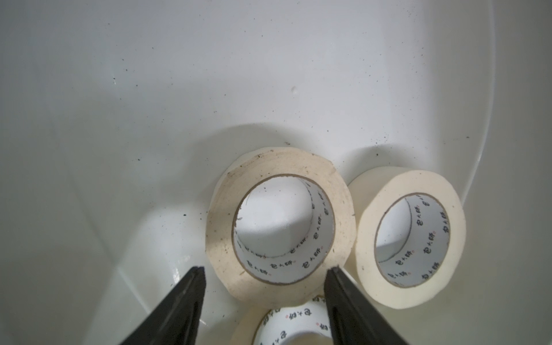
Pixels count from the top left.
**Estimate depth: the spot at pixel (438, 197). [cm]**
~16.7 cm

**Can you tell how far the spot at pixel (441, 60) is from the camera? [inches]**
~7.6 in

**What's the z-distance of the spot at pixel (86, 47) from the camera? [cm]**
~13.4 cm

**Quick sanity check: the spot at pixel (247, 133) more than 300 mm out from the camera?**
no

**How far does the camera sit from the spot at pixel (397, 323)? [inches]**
~7.1 in

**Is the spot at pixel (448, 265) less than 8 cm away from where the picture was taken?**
no

